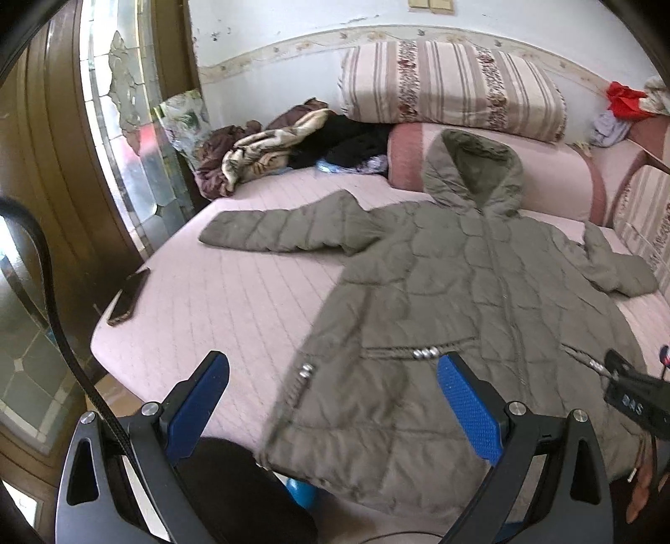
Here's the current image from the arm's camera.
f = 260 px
* **d(the phone @ [128, 297], the mirrored door @ [138, 147]) (millimeters):** 706
* **d(the point at [154, 311], the point at [194, 214]) (millimeters):** 853
* **d(the point at [387, 458], the point at [552, 279]) (millimeters):** 396
* **d(the point at [210, 378], the point at [283, 357]) (millimeters):** 231
* **farther target (the mirrored door @ [138, 147], the phone @ [128, 297]):** mirrored door
* **depth order the point at [210, 378] vs the point at [387, 458] - farther:** point at [387, 458]
